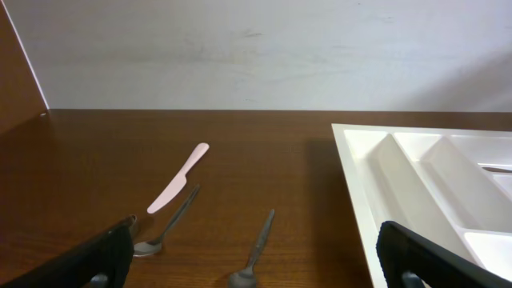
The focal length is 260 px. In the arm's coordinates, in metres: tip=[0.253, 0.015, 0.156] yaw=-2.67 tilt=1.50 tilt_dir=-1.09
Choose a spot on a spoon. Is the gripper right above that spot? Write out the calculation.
Spoon: at (244, 276)
Where the gripper would land: below the image
Error right in the image: about -0.013 m
Error up in the image: about 0.091 m
Image right, in the arm's axes = (cos(yaw), sin(yaw)) = (cos(-2.67), sin(-2.67)) = (-0.891, -0.454)
Image up, in the arm's axes = (-sin(yaw), cos(yaw)) = (0.454, -0.891)
Move = error right * image right + error up * image up = -0.013 * (-0.891, -0.454) + 0.091 * (0.454, -0.891) = (0.053, -0.075) m
Goal = tip + move = (0.253, 0.015) + (0.053, -0.075) = (0.306, -0.060) m
Distance to move = sqrt(0.053^2 + (-0.075)^2) = 0.092 m
Lined up (within 0.02 m)? 0.092 >= 0.02, so no
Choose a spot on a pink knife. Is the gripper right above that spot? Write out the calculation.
Pink knife: at (178, 182)
Where the gripper would land: below the image
Error right in the image: about -0.117 m
Error up in the image: about 0.236 m
Image right, in the arm's axes = (cos(yaw), sin(yaw)) = (cos(-2.67), sin(-2.67)) = (-0.891, -0.454)
Image up, in the arm's axes = (-sin(yaw), cos(yaw)) = (0.454, -0.891)
Move = error right * image right + error up * image up = -0.117 * (-0.891, -0.454) + 0.236 * (0.454, -0.891) = (0.211, -0.157) m
Goal = tip + move = (0.253, 0.015) + (0.211, -0.157) = (0.464, -0.142) m
Distance to move = sqrt(0.211^2 + (-0.157)^2) = 0.263 m
Lined up (within 0.02 m)? 0.263 >= 0.02, so no
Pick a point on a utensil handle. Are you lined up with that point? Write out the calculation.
Utensil handle: at (202, 148)
Where the gripper would land: below the image
Error right in the image: about -0.099 m
Error up in the image: about 0.328 m
Image right, in the arm's axes = (cos(yaw), sin(yaw)) = (cos(-2.67), sin(-2.67)) = (-0.891, -0.454)
Image up, in the arm's axes = (-sin(yaw), cos(yaw)) = (0.454, -0.891)
Move = error right * image right + error up * image up = -0.099 * (-0.891, -0.454) + 0.328 * (0.454, -0.891) = (0.237, -0.247) m
Goal = tip + move = (0.253, 0.015) + (0.237, -0.247) = (0.490, -0.232) m
Distance to move = sqrt(0.237^2 + (-0.247)^2) = 0.342 m
Lined up (within 0.02 m)? 0.342 >= 0.02, so no
